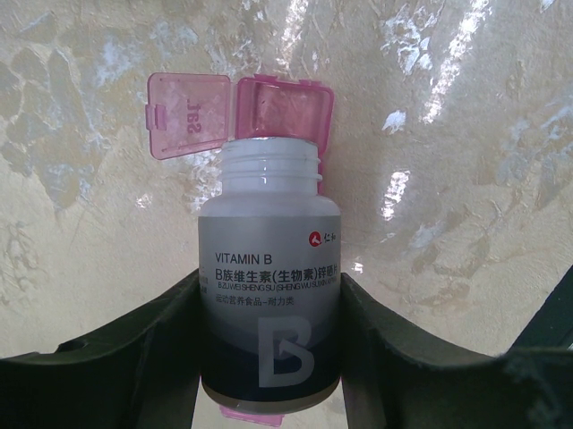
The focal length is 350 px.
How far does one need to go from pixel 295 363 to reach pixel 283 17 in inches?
5.22

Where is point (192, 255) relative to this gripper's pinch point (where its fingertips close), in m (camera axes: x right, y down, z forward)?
(-0.048, -0.003, 0.049)

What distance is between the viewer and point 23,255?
0.22 metres

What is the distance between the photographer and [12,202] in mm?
201

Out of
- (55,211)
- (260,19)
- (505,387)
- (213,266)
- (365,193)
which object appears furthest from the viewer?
(55,211)

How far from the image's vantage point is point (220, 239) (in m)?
0.10

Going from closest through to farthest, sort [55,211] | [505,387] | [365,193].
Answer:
1. [505,387]
2. [365,193]
3. [55,211]

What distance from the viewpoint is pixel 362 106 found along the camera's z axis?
153mm

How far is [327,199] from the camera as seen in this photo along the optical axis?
117mm

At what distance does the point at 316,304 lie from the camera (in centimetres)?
10.0

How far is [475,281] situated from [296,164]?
12.7cm

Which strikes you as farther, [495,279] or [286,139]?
[495,279]

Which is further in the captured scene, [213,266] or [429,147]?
[429,147]

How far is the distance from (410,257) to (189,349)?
0.14 meters

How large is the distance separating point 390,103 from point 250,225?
0.09 meters

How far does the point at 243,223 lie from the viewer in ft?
0.33

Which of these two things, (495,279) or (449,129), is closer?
(449,129)

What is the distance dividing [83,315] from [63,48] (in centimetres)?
16.3

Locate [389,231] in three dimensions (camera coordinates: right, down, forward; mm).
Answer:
(49, 7, 175)

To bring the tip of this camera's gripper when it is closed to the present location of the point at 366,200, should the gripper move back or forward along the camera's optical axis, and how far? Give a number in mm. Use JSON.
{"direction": "forward", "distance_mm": 22}

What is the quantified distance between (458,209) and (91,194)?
19.2cm

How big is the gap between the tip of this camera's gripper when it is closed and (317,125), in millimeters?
69

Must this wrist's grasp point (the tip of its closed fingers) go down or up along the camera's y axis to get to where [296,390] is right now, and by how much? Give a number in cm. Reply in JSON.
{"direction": "down", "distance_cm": 2.8}

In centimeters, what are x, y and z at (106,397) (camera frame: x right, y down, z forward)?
(-2.1, 2.0, 3.9)

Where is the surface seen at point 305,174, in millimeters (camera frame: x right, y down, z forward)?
(4, -14, 113)

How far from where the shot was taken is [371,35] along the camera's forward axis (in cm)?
14.1

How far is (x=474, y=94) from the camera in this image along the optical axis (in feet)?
0.48
